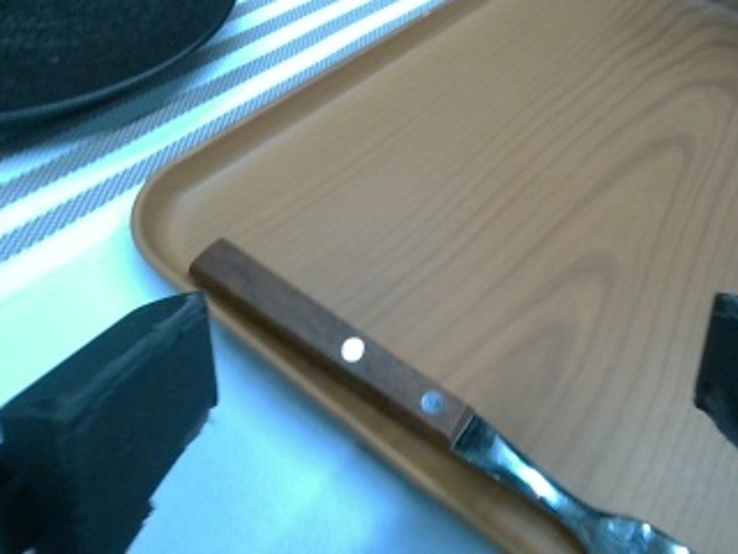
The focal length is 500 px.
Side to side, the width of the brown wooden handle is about 1.4 cm.
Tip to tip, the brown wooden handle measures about 9.7 cm.
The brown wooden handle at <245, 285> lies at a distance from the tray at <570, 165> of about 14.9 cm.
